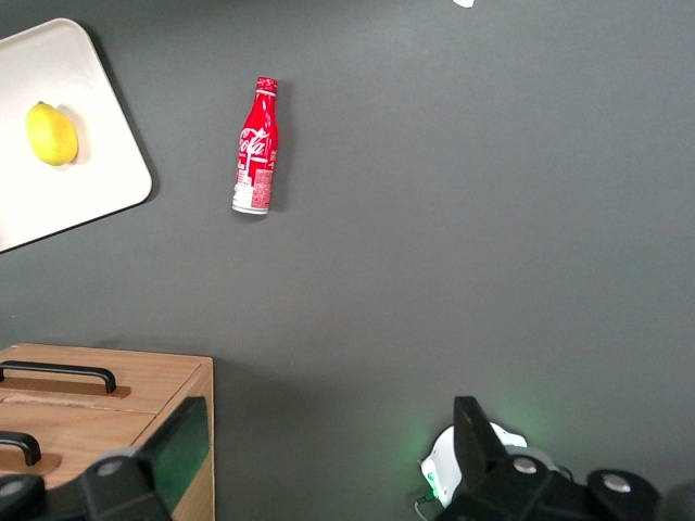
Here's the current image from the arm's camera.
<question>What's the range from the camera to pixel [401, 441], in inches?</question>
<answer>Depth: 28.3 inches.</answer>
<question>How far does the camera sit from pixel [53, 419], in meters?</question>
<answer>I'd say 0.516 meters.</answer>
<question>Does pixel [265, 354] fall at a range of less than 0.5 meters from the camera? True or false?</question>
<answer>False</answer>
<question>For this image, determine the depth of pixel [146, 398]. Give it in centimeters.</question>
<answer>57.0 centimeters.</answer>
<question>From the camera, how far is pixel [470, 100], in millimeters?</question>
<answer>Maybe 602 millimeters.</answer>
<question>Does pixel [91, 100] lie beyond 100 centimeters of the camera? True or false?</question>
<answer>False</answer>
